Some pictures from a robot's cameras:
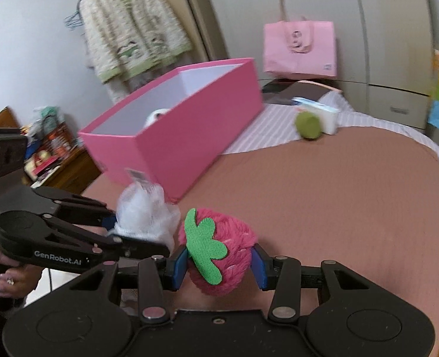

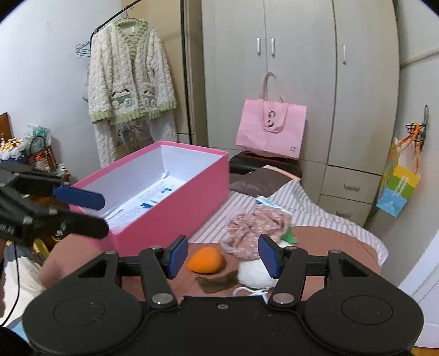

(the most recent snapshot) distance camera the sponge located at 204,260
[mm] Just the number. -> 290
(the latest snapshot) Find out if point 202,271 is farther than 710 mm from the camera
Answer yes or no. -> No.
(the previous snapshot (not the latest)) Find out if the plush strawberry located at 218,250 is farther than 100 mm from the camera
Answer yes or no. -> Yes.
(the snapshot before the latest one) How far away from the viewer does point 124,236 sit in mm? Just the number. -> 167
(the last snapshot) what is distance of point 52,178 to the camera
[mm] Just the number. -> 162
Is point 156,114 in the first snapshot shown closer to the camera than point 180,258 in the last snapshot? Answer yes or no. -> No.
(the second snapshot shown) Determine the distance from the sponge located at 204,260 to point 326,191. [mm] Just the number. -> 1030
